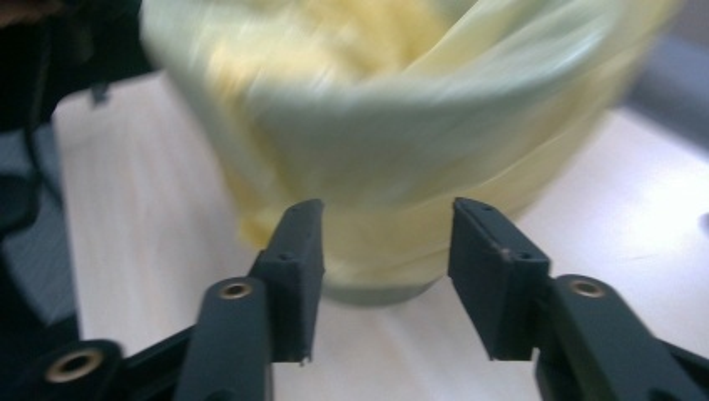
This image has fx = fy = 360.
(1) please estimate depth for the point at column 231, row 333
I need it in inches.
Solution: about 2.2 in
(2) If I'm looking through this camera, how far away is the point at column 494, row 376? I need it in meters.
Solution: about 0.250 m
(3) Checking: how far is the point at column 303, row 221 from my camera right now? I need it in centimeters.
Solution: about 8.9 cm
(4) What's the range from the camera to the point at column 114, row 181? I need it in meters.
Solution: about 0.367 m
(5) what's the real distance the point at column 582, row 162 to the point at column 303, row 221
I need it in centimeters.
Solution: about 40.0 cm
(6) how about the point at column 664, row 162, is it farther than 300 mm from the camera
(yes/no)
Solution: yes
